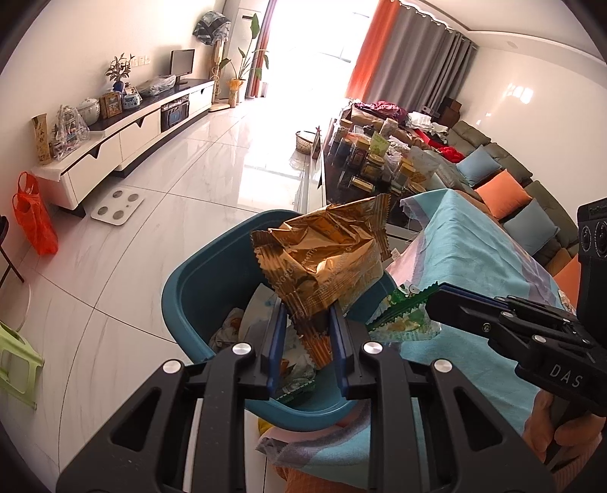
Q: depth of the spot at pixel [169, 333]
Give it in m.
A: 0.687 m
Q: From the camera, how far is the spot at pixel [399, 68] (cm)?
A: 249.0 cm
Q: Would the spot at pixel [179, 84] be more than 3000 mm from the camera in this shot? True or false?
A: false
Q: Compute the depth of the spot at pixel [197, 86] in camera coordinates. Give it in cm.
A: 168.0 cm
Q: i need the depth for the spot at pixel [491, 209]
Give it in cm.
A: 143.0 cm
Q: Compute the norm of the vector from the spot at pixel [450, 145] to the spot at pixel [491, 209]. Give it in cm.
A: 120.7 cm
